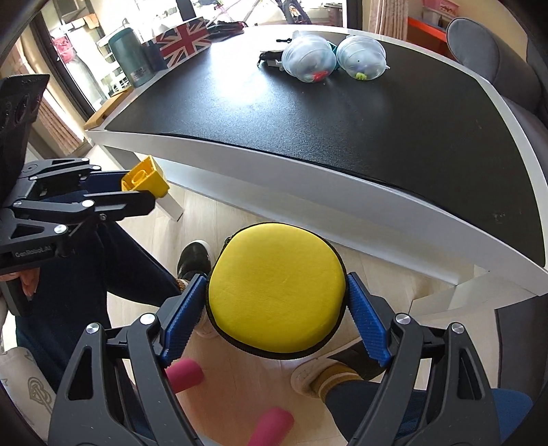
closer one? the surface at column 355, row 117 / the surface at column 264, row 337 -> Looks like the surface at column 264, row 337.
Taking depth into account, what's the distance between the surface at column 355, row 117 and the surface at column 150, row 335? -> Around 8.1 inches.
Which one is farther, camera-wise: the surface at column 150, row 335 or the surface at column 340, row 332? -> The surface at column 340, row 332 sits farther back.
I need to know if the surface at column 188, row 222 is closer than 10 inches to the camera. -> no
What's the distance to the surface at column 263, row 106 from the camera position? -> The surface at column 263, row 106 sits about 7.2 inches away.
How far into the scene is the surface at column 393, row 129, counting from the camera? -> About 5.8 inches.
